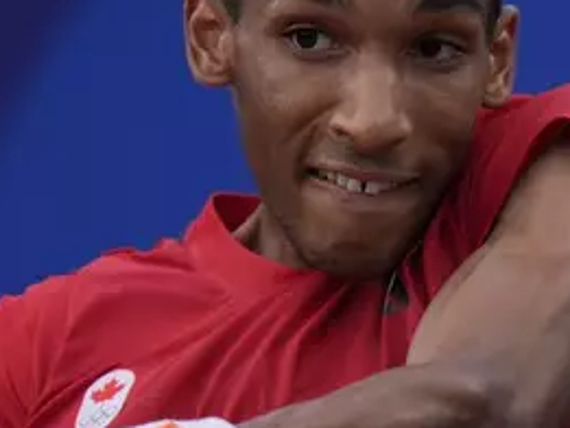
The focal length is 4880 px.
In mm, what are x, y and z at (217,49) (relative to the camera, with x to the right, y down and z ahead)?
(-74, -180, 5320)

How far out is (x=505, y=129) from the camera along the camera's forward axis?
4.85 meters

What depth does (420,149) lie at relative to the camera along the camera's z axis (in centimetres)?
475

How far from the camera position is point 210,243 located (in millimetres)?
5449

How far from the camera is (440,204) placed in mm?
4914

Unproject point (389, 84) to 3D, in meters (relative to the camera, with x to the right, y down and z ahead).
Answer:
(0.10, -0.12, 4.69)

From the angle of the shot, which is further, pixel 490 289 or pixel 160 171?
pixel 160 171

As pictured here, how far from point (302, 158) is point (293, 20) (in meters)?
0.16

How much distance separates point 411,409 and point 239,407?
0.91 m

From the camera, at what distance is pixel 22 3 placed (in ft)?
26.0

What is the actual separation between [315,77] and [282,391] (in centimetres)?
34

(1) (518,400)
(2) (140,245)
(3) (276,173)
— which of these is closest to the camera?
(1) (518,400)

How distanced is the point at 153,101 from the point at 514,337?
350cm

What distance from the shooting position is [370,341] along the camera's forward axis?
4.93 m

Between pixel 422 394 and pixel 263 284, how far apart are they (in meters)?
1.16

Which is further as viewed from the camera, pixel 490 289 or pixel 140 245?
pixel 140 245

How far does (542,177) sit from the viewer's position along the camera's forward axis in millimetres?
4670

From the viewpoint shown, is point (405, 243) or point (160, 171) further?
point (160, 171)

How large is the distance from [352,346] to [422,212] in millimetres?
168

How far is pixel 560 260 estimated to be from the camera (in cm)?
443

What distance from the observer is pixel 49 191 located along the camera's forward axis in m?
7.80

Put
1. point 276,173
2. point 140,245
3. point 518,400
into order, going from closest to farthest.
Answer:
point 518,400, point 276,173, point 140,245

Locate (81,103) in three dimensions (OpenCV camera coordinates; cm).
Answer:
(-32, -18, 779)
